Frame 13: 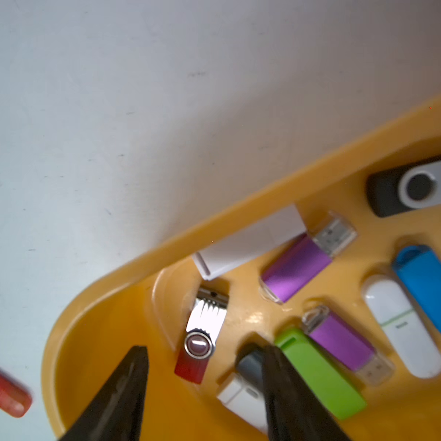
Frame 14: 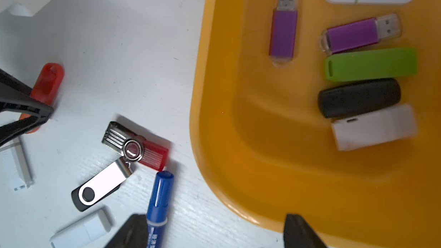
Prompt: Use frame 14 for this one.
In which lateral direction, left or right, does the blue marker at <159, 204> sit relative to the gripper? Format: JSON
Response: {"answer": "left"}

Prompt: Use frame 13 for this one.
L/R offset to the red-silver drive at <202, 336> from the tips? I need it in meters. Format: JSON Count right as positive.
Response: {"right_m": 0.002}

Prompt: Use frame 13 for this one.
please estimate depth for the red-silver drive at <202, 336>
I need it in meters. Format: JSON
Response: {"answer_m": 0.134}

